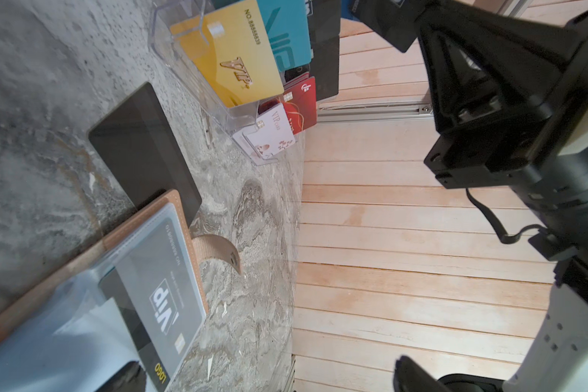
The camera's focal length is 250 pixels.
For my lab report, what is the width of the card at (233, 59)? 5.3 cm
